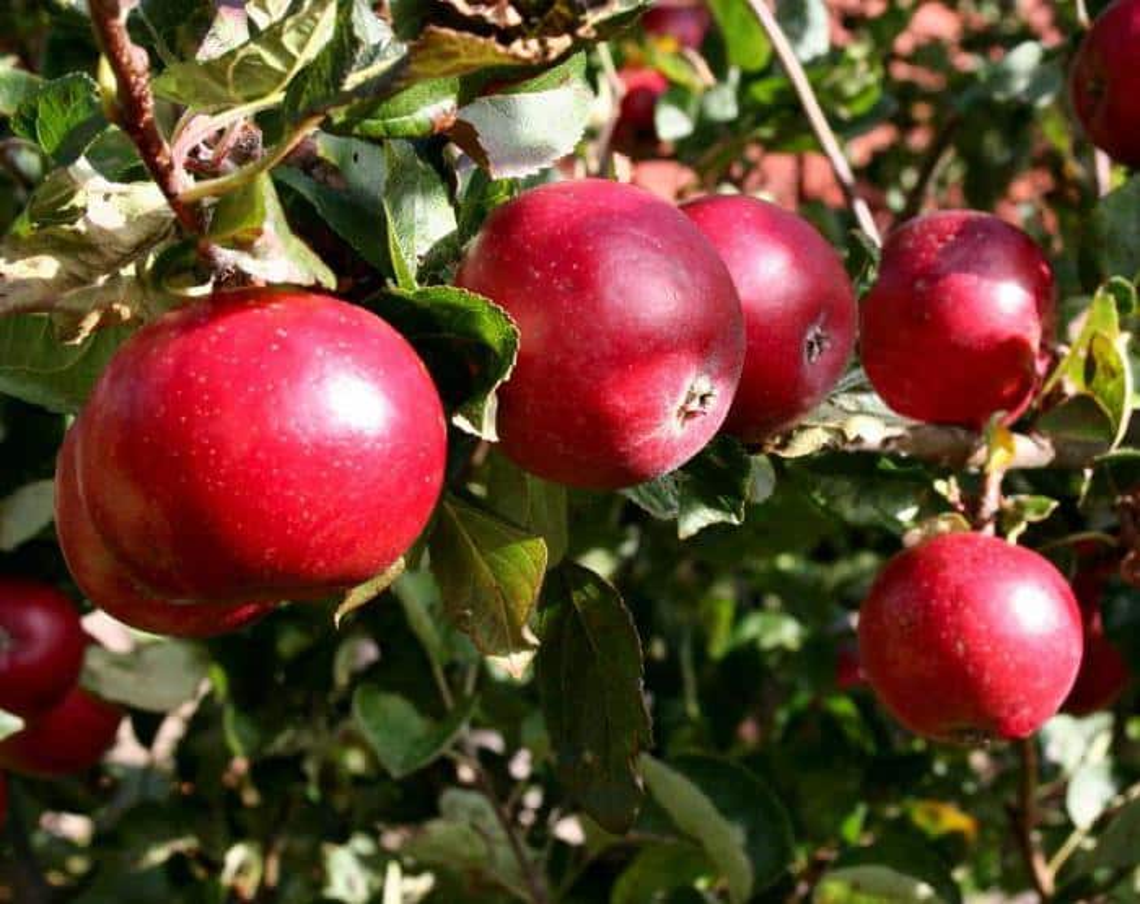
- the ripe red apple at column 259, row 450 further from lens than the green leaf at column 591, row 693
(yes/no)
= no
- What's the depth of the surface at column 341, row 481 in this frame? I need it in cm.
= 46.4
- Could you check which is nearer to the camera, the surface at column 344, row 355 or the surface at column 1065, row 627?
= surface at column 344, row 355
